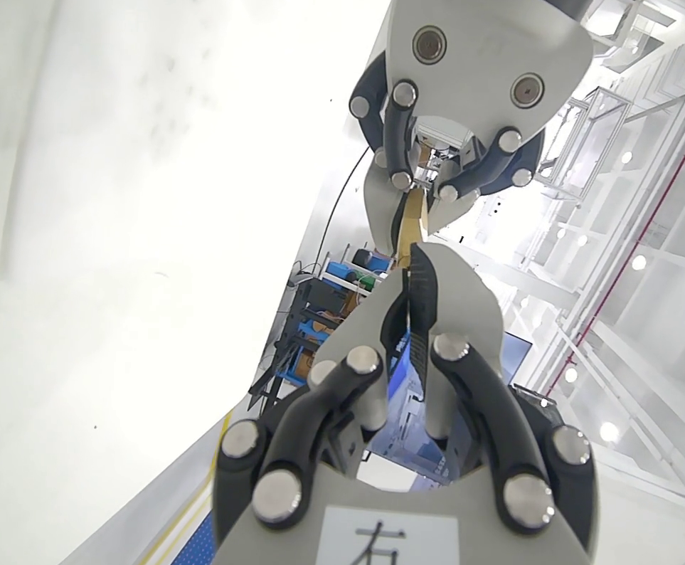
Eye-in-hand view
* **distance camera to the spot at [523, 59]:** 10.1 centimetres
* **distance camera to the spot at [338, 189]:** 279.3 centimetres
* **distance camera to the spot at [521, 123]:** 11.5 centimetres
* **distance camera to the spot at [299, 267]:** 279.4 centimetres
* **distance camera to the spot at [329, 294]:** 257.4 centimetres
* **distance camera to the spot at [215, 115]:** 29.3 centimetres
